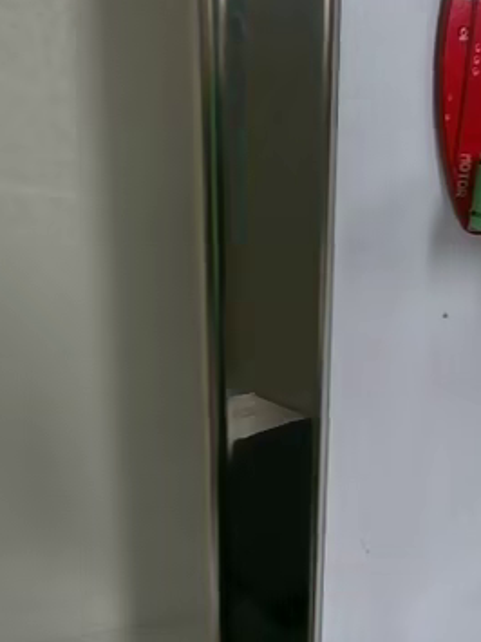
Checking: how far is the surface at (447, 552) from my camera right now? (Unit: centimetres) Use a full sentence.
The z-distance from the camera to the surface at (447, 552) is 13.4 centimetres.
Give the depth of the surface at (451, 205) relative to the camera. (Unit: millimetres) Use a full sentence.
The z-distance from the camera to the surface at (451, 205) is 116 millimetres.
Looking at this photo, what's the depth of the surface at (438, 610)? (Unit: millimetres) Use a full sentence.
In this image, the depth of the surface at (438, 610) is roughly 137 millimetres.
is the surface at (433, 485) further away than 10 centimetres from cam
Yes
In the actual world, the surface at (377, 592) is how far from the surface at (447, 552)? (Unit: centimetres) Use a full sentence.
The surface at (377, 592) and the surface at (447, 552) sit about 1.6 centimetres from each other.
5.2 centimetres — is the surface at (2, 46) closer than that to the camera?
No
